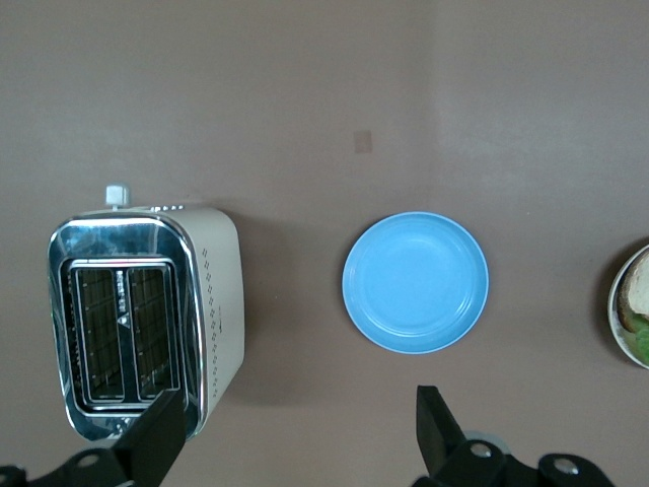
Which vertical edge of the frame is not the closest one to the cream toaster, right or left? Right
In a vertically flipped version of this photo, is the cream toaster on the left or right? Left
